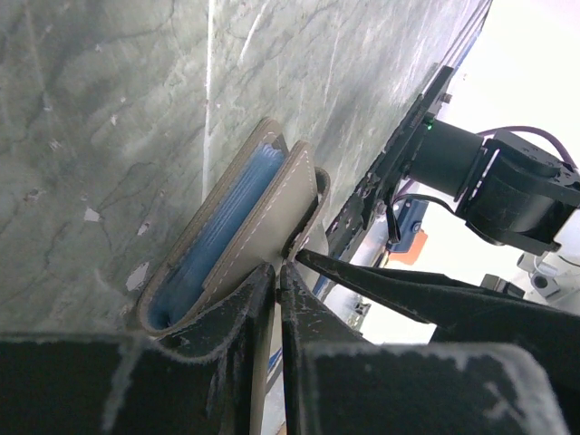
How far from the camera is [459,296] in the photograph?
0.137 metres

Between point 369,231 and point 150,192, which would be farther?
point 369,231

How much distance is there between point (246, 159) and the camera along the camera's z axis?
0.126 m

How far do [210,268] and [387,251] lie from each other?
0.583 metres

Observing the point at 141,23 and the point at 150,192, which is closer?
the point at 141,23

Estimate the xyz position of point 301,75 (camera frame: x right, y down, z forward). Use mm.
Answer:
(4, -50, 139)

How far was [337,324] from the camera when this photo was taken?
0.085 meters

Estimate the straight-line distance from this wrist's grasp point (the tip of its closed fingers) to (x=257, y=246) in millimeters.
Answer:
19

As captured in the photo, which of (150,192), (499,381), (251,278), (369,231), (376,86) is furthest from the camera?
(369,231)

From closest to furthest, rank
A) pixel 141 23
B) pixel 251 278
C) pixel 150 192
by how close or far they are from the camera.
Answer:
pixel 141 23
pixel 150 192
pixel 251 278

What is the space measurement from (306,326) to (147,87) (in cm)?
6.1

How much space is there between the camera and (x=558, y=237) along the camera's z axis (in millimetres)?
327

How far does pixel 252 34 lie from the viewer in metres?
0.104

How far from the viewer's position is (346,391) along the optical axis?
0.031m

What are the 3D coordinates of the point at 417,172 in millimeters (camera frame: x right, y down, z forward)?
(123, -43, 378)

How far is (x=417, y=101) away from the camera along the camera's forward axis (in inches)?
14.39

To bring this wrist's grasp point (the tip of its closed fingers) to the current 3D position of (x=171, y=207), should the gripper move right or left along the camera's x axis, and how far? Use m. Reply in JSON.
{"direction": "left", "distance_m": 0.026}

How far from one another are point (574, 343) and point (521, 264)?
0.775 meters

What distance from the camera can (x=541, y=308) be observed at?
120 mm

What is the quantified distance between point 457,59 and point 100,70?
0.506m

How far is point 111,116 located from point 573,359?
0.433 ft

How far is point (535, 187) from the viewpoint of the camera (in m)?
0.315

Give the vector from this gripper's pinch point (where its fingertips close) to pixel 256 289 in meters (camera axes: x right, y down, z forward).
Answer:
(-0.004, 0.002, -0.037)

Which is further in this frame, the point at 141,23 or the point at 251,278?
the point at 251,278

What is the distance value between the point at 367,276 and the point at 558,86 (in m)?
0.580

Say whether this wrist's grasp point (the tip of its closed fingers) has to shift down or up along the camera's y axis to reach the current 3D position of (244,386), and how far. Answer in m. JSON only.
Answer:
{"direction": "down", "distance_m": 0.018}

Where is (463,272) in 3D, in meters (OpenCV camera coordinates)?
(0.371, 0.117, 0.833)
